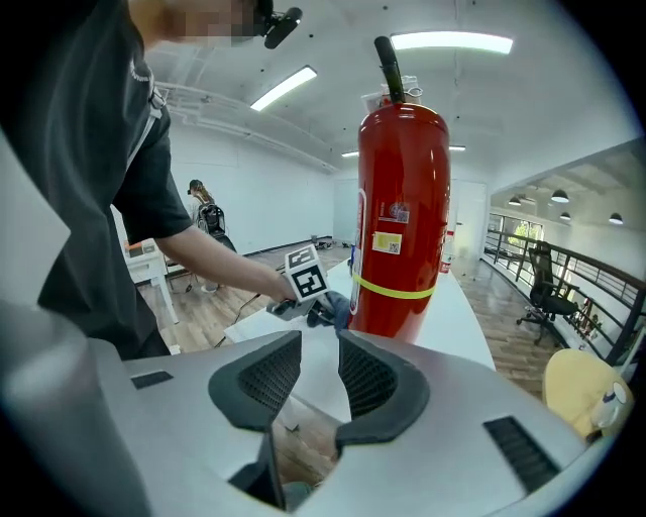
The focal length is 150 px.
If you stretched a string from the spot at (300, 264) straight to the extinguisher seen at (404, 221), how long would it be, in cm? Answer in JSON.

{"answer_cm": 18.6}

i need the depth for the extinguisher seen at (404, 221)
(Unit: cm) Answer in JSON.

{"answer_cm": 15.1}

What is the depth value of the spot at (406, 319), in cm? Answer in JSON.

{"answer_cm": 17.8}

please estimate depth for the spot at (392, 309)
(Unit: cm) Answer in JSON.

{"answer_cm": 17.8}

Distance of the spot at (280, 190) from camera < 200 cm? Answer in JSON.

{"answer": false}

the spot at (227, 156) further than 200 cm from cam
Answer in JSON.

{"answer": true}

